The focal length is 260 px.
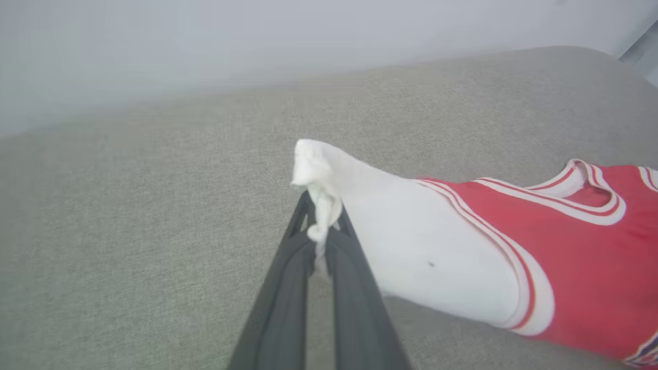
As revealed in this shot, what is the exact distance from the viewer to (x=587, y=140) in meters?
0.296

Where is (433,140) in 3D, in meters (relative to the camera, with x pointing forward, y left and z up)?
(0.280, -0.113, 0.049)

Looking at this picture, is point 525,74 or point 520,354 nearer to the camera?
point 520,354

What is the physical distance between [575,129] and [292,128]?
1.129ft

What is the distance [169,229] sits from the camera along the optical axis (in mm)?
215

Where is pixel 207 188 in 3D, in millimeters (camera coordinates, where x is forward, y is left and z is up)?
(237, 110, -3)

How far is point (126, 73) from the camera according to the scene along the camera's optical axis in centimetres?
40.0

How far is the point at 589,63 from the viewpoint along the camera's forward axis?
0.412 m

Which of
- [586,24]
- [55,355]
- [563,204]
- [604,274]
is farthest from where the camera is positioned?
[586,24]

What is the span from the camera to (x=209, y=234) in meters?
0.213

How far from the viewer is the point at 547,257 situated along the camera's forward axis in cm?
20.0

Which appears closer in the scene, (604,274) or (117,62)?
(604,274)

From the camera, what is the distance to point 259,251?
207 millimetres

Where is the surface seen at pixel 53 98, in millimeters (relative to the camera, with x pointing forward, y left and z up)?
(392, 443, 139)

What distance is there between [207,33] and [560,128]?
1.659ft

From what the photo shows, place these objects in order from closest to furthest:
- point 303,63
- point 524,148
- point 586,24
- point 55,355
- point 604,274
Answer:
point 55,355, point 604,274, point 524,148, point 303,63, point 586,24

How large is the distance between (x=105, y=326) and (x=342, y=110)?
0.282 m

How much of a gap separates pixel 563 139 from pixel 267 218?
345 mm

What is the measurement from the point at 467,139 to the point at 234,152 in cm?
25.0

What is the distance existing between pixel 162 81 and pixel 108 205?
294mm

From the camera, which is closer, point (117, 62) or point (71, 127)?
point (71, 127)

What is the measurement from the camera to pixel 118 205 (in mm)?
226

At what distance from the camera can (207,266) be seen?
20.0 cm
